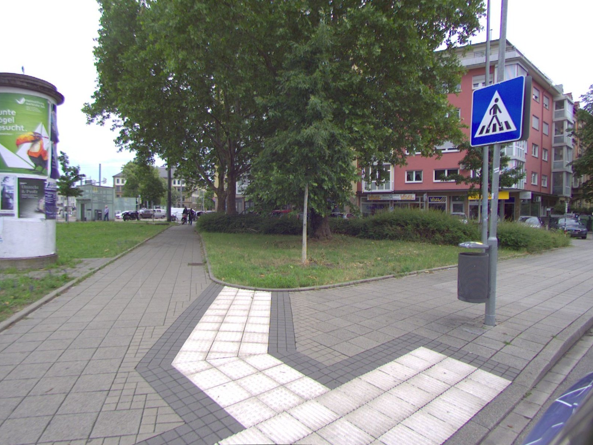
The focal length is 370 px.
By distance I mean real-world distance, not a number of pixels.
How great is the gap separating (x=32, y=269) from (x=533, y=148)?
44568mm

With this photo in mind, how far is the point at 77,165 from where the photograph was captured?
29.2 metres

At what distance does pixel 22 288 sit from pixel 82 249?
745 cm

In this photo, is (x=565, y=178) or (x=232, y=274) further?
(x=565, y=178)

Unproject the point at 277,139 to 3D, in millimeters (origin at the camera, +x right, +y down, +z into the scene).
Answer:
(-504, -2099, 9623)

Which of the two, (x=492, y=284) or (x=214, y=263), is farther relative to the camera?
(x=214, y=263)

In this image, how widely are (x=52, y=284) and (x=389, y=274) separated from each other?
672cm

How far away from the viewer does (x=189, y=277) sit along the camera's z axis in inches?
296

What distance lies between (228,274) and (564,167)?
49434 millimetres

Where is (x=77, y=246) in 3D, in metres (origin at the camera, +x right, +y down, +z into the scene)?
(-8.32, 0.87, 13.45)

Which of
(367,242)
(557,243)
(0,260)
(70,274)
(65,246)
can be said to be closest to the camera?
(70,274)

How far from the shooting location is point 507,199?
125 feet

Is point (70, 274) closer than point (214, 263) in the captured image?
Yes

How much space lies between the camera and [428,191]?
38536 mm

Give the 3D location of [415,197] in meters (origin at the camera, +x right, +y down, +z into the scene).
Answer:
(12.17, -2.47, 38.71)

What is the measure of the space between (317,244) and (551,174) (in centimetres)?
4060

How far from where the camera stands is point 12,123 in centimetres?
753

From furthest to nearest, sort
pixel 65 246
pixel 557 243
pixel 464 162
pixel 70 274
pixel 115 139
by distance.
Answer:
pixel 115 139
pixel 557 243
pixel 464 162
pixel 65 246
pixel 70 274

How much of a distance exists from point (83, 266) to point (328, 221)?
14.7 m

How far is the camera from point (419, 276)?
8540mm

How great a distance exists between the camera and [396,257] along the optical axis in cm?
1100

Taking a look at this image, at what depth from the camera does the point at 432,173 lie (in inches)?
1510

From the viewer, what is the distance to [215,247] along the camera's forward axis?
1353 cm
